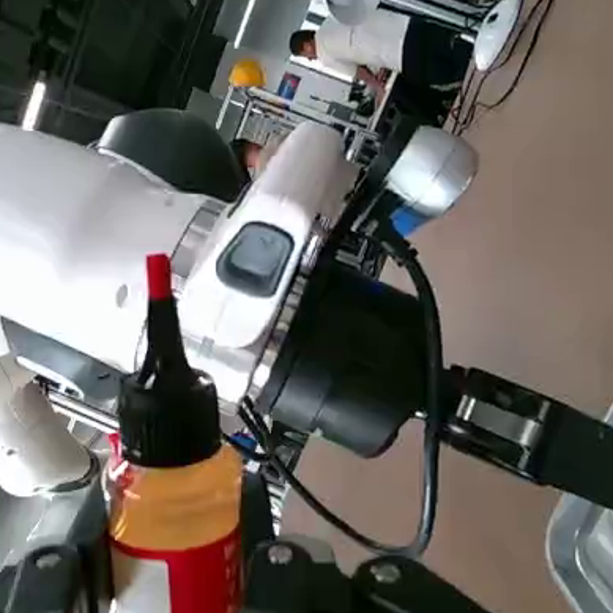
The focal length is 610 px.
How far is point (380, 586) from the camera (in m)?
0.098
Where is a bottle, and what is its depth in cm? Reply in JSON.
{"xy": [172, 479], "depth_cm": 12.3}
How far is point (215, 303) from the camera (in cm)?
22.2
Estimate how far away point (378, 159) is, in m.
0.243
